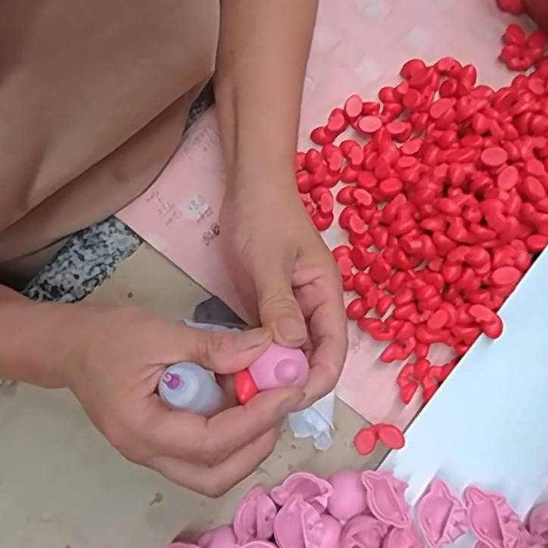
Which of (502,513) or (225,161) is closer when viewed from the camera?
(502,513)

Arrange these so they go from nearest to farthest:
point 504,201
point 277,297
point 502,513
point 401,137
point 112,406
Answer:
point 112,406, point 277,297, point 502,513, point 504,201, point 401,137

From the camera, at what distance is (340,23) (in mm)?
389

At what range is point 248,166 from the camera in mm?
290

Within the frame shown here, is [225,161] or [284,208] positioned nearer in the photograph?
[284,208]

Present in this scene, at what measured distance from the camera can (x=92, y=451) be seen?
1.061ft

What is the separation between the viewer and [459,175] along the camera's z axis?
1.076 ft

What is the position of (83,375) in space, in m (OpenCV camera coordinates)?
(-0.091, 0.049, 0.236)

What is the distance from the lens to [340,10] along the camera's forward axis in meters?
0.391

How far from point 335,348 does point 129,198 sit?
0.609ft

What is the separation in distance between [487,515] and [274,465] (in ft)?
0.441

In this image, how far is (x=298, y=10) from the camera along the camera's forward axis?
0.330 m

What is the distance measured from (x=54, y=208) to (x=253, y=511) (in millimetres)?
230

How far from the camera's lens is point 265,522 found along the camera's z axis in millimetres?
303

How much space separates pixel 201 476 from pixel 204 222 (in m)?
0.183

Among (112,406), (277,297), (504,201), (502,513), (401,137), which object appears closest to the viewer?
(112,406)

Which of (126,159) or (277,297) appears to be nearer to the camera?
(277,297)

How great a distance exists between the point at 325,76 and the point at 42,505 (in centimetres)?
35.8

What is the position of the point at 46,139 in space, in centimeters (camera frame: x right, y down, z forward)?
(-11.8, -6.9, 25.5)

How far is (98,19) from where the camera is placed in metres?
0.225

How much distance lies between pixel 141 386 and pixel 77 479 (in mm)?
136

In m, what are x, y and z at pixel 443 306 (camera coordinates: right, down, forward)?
(0.112, 0.022, 0.326)

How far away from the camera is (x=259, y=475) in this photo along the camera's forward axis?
323 millimetres
